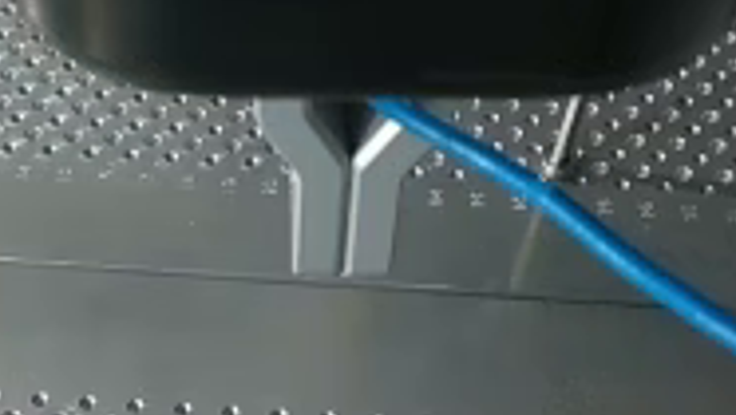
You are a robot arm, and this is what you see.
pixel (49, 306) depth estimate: 20.5 in
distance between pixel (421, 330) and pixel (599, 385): 3.1 in
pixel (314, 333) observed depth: 20.7 in
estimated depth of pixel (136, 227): 21.7 in
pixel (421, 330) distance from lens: 21.0 in
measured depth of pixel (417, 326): 21.0 in
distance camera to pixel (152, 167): 22.7 in
